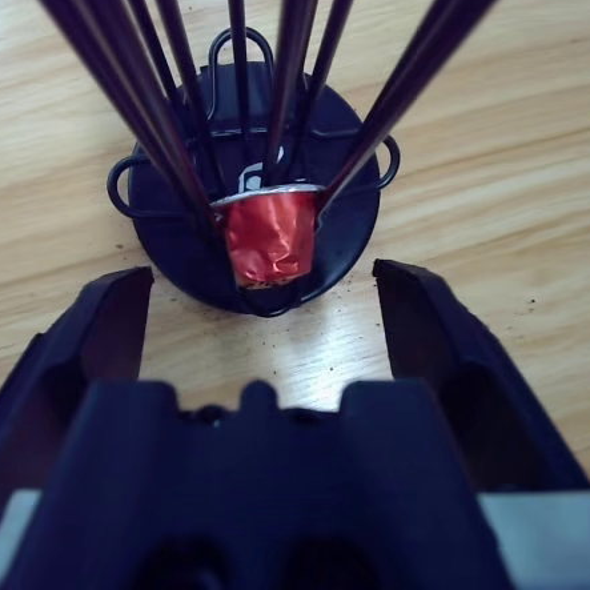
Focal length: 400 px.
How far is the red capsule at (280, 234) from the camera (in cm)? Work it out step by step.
Physical span ~ 3.1 cm
Endpoints: (226, 246), (315, 227)
Apparent span = sqrt((315 - 226)**2 + (246 - 227)**2) = 91 px
Depth = focal length * physical span / apparent span = 400 * 3.1 / 91 = 13.6 cm
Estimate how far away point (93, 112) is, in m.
0.180
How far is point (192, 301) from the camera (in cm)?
17.9
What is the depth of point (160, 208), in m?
0.171
